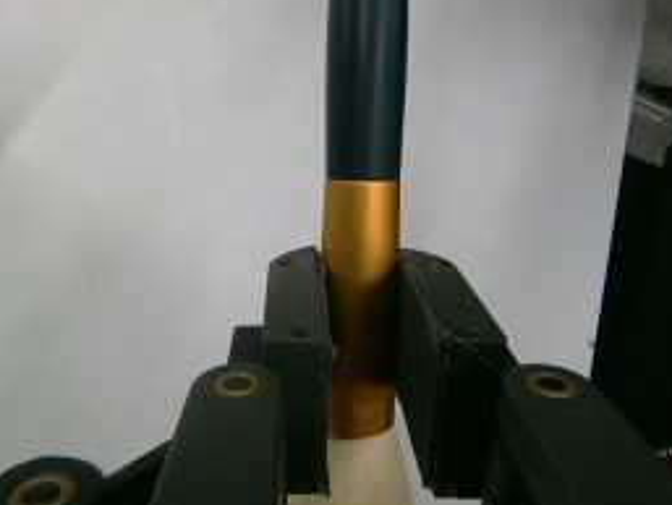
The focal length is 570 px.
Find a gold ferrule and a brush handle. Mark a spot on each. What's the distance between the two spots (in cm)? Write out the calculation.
Gold ferrule: pixel (359, 244), depth: about 8.5 cm
Brush handle: pixel (367, 11), depth: about 7.7 cm
Offset in the image plane: about 3.1 cm
Depth offset = 8.5 - 7.7 = 0.8 cm
Total distance = sqrt(offset in the image plane^2 + depth offset^2) = sqrt(3.1^2 + 0.8^2) = 3.2 cm
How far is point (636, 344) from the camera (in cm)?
23.6
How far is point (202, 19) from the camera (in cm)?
26.0
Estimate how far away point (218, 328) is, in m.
0.208
